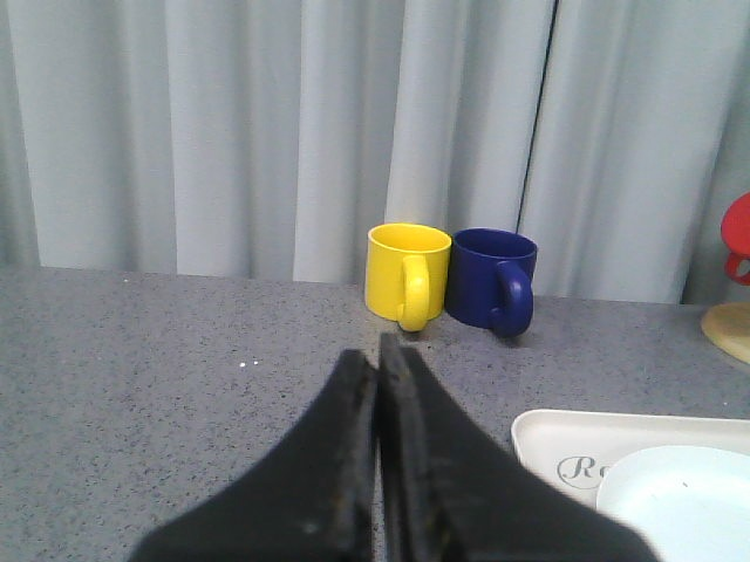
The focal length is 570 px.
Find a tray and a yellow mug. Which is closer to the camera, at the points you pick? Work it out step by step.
Tray: at (568, 447), depth ≈ 42.9 cm
Yellow mug: at (407, 254), depth ≈ 57.2 cm
Comparison: 42.9 < 57.2
Answer: tray
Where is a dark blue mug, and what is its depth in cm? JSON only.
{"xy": [490, 269], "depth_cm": 57.4}
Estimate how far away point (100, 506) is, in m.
0.355
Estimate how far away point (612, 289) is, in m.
0.688
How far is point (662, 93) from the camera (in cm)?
60.3
